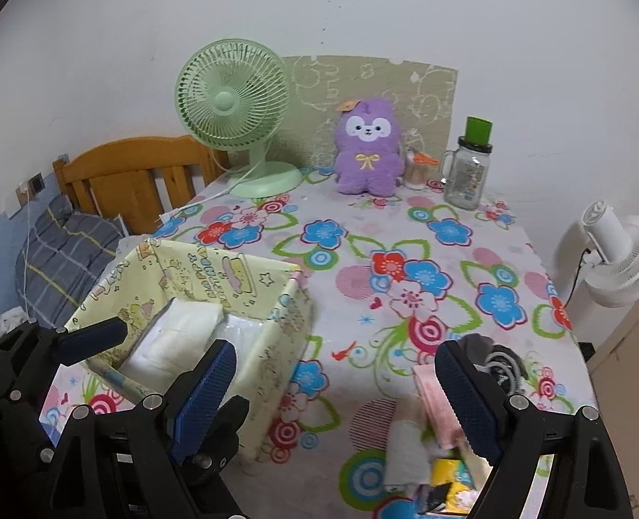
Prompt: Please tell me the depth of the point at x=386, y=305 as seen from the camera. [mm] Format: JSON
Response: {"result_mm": 324}

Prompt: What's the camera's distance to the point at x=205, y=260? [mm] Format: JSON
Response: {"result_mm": 264}

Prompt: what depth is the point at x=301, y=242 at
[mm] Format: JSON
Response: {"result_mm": 429}

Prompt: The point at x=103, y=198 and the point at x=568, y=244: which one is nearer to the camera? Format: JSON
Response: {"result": "point at x=568, y=244"}

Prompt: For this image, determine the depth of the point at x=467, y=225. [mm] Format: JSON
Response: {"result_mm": 466}

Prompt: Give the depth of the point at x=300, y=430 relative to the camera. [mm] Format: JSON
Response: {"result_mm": 215}

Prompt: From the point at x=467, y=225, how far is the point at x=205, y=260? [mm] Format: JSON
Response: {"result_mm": 440}

